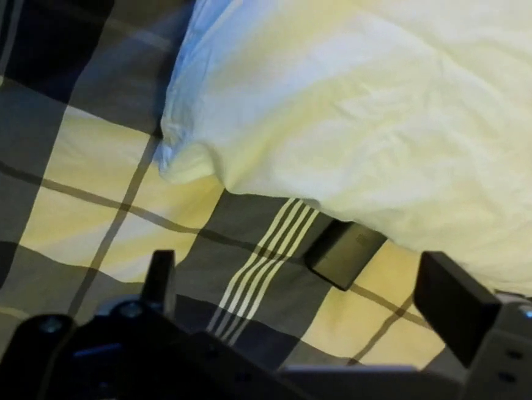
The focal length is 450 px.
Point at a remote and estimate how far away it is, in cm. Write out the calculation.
Location: (347, 255)
Endpoints: (319, 234), (365, 266)
Size in pixels = √((365 − 319)² + (266 − 234)²) = 56 px
Actual size ≈ 5.6 cm
Distance from the camera = focal length × actual size / size in pixels = 450 × 5.6 / 56 = 45.0 cm
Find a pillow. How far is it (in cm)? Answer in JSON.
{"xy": [401, 122], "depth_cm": 31.4}
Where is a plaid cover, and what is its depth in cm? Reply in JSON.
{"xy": [77, 195], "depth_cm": 41.7}
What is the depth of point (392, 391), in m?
0.090
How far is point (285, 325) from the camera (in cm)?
47.9
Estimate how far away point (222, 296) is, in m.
0.464
